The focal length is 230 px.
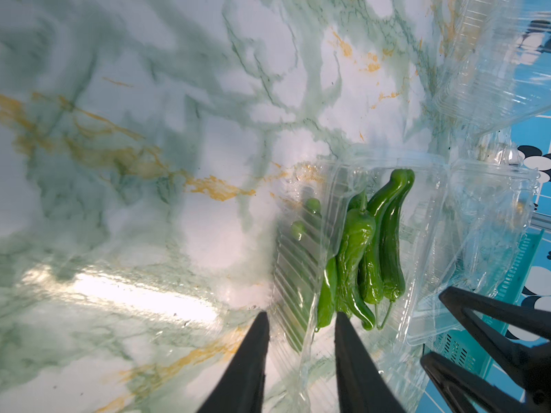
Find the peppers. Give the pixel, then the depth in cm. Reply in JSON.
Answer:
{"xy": [362, 244], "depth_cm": 15.6}

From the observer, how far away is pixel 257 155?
136 mm

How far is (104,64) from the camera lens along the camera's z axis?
0.090m

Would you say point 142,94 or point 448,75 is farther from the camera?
point 448,75

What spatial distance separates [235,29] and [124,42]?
0.047 metres

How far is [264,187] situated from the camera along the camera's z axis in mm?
144

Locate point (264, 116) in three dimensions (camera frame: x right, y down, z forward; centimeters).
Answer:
(-0.5, -4.8, 13.1)

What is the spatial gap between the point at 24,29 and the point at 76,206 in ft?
0.184

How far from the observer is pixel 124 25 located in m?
0.089

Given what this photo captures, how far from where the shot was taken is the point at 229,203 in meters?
0.135

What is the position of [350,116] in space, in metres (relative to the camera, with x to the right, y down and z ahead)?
(0.058, -0.064, 0.168)

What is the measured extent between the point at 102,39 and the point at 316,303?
0.525ft

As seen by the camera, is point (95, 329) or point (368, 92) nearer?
point (95, 329)

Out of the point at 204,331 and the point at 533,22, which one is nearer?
the point at 204,331

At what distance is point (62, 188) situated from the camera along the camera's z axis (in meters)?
0.095

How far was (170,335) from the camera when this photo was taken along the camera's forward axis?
139 millimetres

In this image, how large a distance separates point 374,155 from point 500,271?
445 mm

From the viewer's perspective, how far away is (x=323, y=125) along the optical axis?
156 mm
